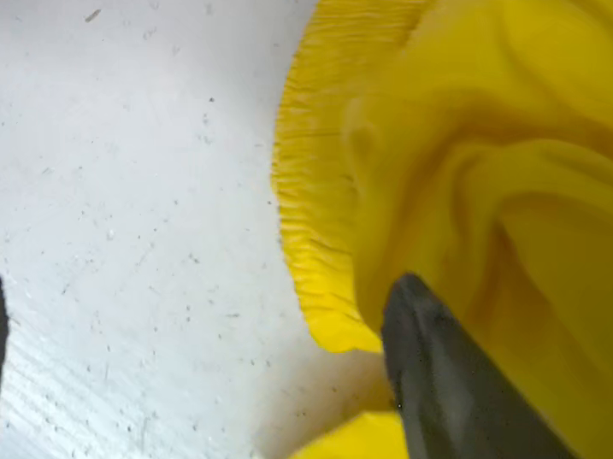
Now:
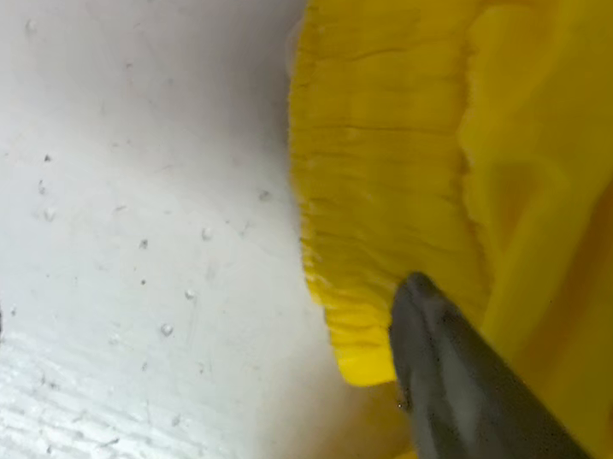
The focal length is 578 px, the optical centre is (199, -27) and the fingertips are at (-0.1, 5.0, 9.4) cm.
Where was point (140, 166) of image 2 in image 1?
[267, 115]
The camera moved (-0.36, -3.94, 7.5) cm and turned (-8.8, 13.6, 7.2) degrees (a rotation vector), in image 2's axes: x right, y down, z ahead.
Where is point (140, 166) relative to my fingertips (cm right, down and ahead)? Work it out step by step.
Same point in image 1: (267, 115)
Lens distortion: small
Without the rotation = (267, 115) rotated by (8.8, -13.6, -7.2) degrees = (141, 22)
Disparity in y = 22 - 166 = -144 px
Pixels from centre = 22 - (-27) = 49 px
Depth = (focal length * move down - pixels from centre * move ahead) / disparity = (578 * (-3.94) - 49 * 7.5) / (-144) = (-2277.32 - 367.5) / (-144) = -2644.82 / (-144) = 18.4 cm
Right of the camera ~ -1.9 cm
Down from the camera ~ 5.8 cm
From the fingertips = (right, down, depth) - fingertips = (-1.9, 5.8, 18.4) - (-0.1, 5.0, 9.4) = (-1.8, 0.8, 9.0) cm
If I closed now, would that point be between the fingertips? no
